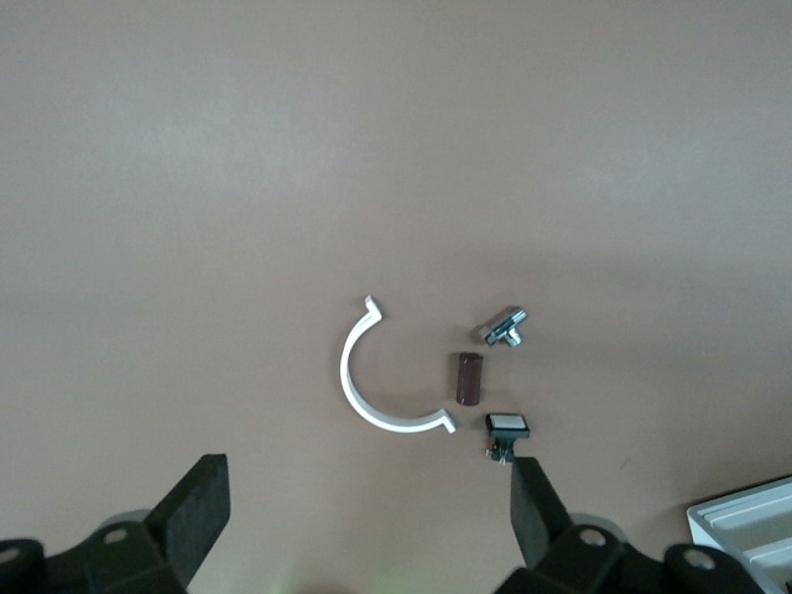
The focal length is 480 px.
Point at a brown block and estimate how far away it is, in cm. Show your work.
Position in the image: (467, 378)
Opposite edges: (467, 405), (471, 353)
Span in the image = √((471 - 467)² + (405 - 353)²) = 52 px
Real span ≈ 6.6 cm
Depth = focal length · real span / span in the image = 480 · 6.6 / 52 = 60.9 cm
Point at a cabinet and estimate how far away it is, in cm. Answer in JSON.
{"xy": [749, 526], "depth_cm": 63.6}
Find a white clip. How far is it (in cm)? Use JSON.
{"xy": [349, 383], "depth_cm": 60.0}
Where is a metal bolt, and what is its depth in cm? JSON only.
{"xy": [504, 327], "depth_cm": 57.9}
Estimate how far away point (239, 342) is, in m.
0.592
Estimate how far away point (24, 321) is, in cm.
58.0
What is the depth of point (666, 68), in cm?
53.3
